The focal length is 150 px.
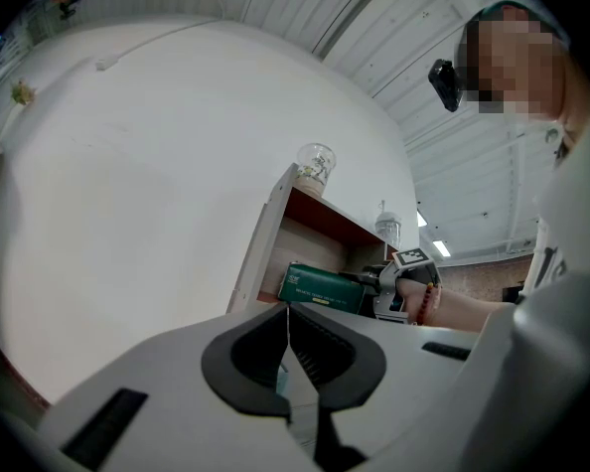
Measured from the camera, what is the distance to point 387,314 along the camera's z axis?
0.187m

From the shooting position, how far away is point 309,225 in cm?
41.4

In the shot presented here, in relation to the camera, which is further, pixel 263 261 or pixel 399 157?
pixel 399 157

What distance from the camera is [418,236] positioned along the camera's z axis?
84.2 centimetres

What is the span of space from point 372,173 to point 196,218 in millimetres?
769

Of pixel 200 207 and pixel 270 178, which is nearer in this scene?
pixel 200 207

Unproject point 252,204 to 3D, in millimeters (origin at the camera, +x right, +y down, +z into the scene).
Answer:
(-106, -80, 362)

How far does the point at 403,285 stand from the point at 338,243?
271mm

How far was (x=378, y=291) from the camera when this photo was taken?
248 mm

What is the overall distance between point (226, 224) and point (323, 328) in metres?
0.315

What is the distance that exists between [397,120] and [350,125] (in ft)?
4.287

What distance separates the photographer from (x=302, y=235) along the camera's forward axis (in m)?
0.417

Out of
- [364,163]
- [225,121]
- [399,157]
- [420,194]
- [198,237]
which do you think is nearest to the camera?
[198,237]

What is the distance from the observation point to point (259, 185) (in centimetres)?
38.0

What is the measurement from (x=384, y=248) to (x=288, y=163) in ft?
1.230

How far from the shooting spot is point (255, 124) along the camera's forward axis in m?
0.406

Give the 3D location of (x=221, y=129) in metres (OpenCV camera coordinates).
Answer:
(-0.210, -0.310, 0.351)

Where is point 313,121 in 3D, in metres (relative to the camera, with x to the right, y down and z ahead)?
(0.082, -0.483, 0.540)

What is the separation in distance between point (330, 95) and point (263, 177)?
78.2cm

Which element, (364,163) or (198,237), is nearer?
(198,237)

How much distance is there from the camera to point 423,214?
8.628ft

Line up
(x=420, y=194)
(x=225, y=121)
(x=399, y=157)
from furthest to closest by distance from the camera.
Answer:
1. (x=420, y=194)
2. (x=399, y=157)
3. (x=225, y=121)

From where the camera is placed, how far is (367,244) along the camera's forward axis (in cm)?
42.8
